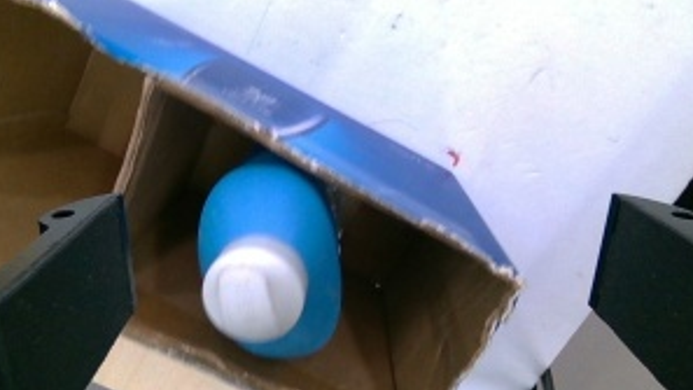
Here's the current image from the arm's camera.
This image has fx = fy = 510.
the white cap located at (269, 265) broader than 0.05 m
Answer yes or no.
no
